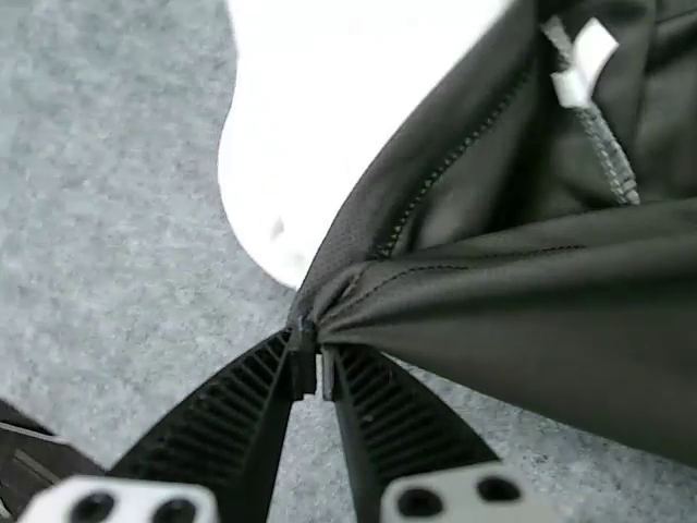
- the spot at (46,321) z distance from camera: 0.24 m
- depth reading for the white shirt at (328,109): 0.18 m
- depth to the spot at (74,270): 0.22 m
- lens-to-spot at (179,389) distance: 0.22 m
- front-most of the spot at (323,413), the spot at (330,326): the spot at (330,326)
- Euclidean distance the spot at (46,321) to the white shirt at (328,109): 0.17 m
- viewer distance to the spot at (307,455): 0.21 m
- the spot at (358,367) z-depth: 0.11 m
